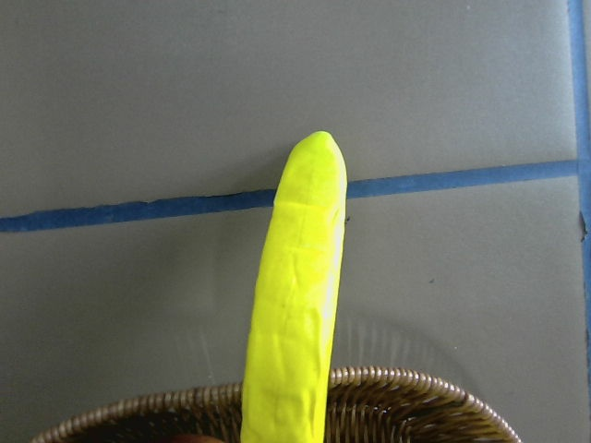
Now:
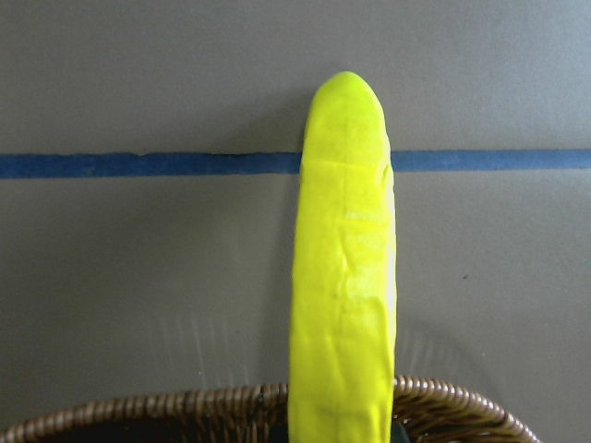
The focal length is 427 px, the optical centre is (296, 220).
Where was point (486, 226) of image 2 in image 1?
[445, 236]
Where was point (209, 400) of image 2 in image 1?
[214, 393]
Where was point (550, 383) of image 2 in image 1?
[520, 370]
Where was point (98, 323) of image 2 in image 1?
[124, 341]
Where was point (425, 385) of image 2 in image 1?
[392, 373]
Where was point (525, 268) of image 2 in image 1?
[485, 270]
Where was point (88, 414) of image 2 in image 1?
[119, 409]
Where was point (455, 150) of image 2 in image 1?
[411, 175]
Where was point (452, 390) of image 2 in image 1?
[416, 376]
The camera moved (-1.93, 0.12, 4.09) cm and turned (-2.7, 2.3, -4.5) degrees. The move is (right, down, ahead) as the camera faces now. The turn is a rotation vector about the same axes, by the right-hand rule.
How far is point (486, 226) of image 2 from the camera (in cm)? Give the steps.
Same point in image 1: (445, 236)
Lens distortion: small
With the camera's turn undone = (445, 236) rotated by (2.7, -2.3, 4.5) degrees = (425, 227)
Parallax in x = 425 − 486 = -61 px
Pixels from centre = 425 − 296 = 129 px
Depth = (focal length × move right − pixels from centre × move ahead) ÷ parallax = (427 × (-1.93) − 129 × 4.09) ÷ (-61) = (-824.11 − 527.61) ÷ (-61) = -1351.72 ÷ (-61) = 22.2 cm
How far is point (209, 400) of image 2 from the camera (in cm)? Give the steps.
Same point in image 1: (214, 393)
Lens distortion: small
With the camera's turn undone = (214, 393) rotated by (2.7, -2.3, 4.5) degrees = (185, 364)
Parallax in y = 364 − 400 = -36 px
Pixels from centre = 364 − 220 = 144 px
Depth = (focal length × move down − pixels from centre × move ahead) ÷ parallax = (427 × 0.12 − 144 × 4.09) ÷ (-36) = (51.24 − 588.96) ÷ (-36) = -537.72 ÷ (-36) = 14.9 cm
